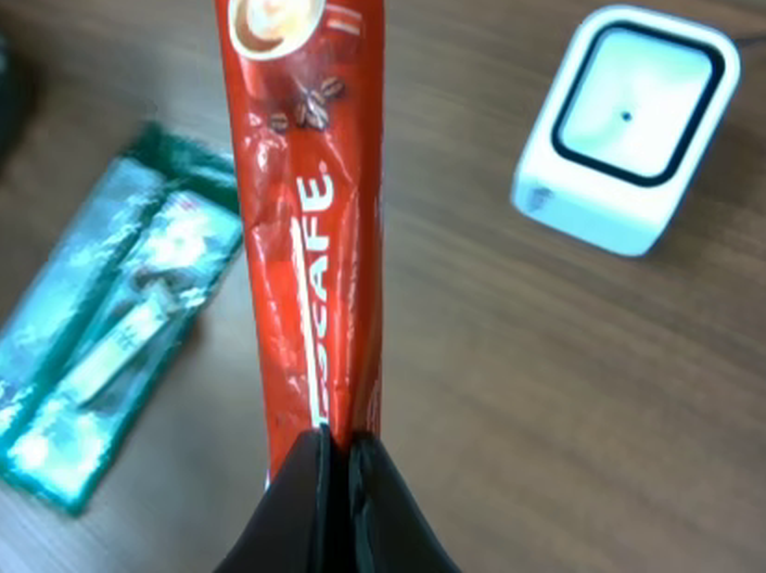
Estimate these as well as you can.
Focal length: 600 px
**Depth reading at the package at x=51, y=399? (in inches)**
17.6

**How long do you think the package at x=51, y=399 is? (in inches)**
11.5

